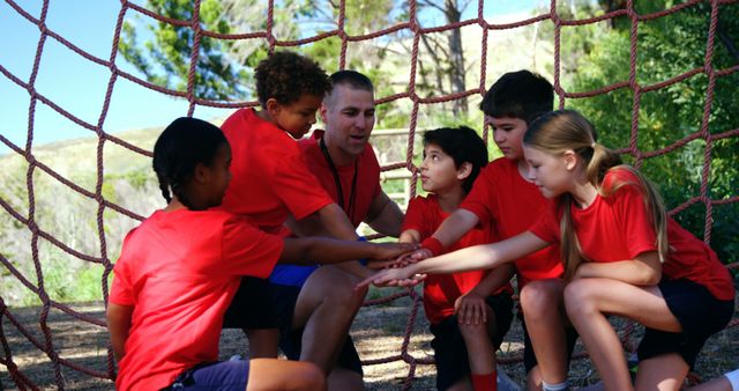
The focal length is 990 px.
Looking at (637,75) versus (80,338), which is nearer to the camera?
(80,338)

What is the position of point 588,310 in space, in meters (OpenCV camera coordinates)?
(0.58, 0.30, 2.61)

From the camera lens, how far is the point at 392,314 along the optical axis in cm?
541

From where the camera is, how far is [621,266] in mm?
2639

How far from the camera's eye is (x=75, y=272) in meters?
9.79

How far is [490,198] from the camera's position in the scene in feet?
9.91

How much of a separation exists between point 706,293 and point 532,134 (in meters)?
0.64

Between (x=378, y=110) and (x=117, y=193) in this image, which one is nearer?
(x=117, y=193)

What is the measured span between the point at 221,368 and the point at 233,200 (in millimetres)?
707

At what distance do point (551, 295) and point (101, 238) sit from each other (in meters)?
1.78

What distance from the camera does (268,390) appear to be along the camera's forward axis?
7.82ft

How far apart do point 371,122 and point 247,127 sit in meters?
0.46

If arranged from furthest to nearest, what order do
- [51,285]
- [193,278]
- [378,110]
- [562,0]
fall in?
[378,110]
[562,0]
[51,285]
[193,278]

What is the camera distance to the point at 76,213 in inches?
429

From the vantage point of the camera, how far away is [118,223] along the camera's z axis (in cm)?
1298

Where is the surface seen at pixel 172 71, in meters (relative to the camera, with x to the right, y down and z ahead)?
(-3.84, -2.42, 19.22)

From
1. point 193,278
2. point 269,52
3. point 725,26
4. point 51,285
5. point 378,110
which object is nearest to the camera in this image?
point 193,278

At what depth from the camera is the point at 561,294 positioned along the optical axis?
109 inches

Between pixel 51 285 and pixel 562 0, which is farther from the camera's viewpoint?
pixel 562 0

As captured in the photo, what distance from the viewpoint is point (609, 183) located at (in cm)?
267

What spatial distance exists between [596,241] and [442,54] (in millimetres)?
19197

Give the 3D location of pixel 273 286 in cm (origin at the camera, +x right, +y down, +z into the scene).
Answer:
(-29, 27, 298)

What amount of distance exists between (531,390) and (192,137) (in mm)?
1283
